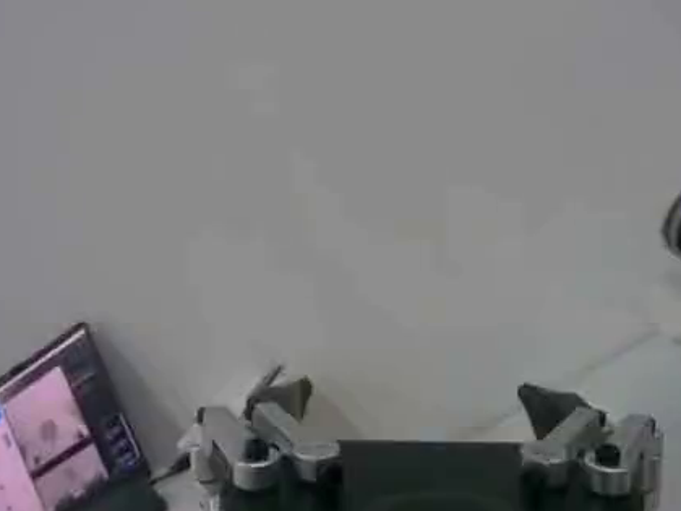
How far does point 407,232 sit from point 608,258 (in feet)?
0.87

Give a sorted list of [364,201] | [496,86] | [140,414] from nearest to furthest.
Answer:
1. [496,86]
2. [364,201]
3. [140,414]

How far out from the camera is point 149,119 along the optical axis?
79.0 cm

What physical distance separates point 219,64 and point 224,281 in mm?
306

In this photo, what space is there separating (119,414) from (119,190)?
1.081 ft

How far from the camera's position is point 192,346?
850mm

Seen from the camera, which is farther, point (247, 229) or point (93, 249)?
point (93, 249)

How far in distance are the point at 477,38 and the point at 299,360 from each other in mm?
508

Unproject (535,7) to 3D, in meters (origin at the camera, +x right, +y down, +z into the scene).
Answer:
(0.232, -0.295, 0.615)

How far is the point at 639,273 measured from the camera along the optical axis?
65.3 centimetres

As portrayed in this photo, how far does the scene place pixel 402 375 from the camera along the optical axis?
2.521ft

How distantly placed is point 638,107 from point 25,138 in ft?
2.84

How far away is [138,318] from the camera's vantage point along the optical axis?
86.5 cm

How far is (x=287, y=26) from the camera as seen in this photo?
2.311ft

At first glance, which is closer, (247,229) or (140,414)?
(247,229)

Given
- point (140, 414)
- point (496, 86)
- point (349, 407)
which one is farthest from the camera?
point (140, 414)

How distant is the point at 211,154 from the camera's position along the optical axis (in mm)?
775

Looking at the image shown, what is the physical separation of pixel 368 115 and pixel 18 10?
0.54 metres

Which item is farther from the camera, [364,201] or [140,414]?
[140,414]

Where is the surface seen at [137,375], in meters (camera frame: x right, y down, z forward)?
(-0.323, 0.192, 0.885)

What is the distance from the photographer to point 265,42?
71.8 centimetres

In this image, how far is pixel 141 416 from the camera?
2.944ft

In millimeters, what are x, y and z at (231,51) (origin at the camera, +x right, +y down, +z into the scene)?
(-145, -274, 734)
